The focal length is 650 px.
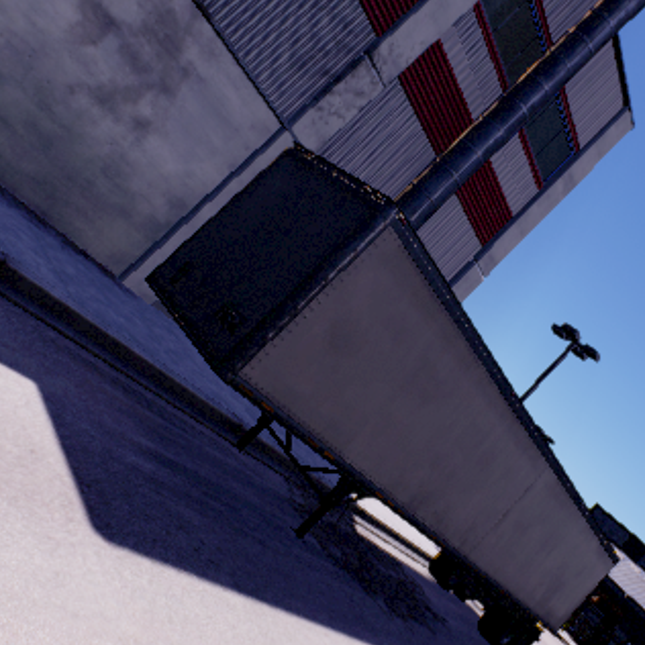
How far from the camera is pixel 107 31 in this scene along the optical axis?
1216 cm

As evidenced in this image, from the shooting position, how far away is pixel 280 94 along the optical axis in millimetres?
14418

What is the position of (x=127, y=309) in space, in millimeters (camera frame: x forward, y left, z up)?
(12519, 3475, 254)

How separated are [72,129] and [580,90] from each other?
14.6 meters

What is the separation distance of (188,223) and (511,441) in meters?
8.21

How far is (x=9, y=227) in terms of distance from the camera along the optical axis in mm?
10305

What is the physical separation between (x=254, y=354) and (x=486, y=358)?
409 cm

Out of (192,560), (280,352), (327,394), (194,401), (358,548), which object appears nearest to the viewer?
(192,560)

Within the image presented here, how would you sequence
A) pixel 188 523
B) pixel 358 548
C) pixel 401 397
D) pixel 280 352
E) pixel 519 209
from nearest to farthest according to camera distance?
pixel 188 523, pixel 280 352, pixel 401 397, pixel 358 548, pixel 519 209

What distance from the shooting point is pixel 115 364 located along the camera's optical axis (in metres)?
9.63

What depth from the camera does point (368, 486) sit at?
9.95 metres

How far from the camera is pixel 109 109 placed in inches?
506

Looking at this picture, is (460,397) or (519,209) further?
(519,209)

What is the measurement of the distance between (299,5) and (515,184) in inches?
367

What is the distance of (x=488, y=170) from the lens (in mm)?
18920

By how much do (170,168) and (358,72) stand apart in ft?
15.6

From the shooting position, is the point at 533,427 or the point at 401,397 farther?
the point at 533,427

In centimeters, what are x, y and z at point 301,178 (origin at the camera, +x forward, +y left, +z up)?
(889, 24, 195)

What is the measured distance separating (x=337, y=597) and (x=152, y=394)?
3.95 metres

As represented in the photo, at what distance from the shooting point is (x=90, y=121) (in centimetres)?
1280

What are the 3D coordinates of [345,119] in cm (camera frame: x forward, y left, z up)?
(1531, -62, 478)

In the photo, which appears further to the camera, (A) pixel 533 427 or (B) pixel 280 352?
(A) pixel 533 427

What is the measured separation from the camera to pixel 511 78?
1774cm
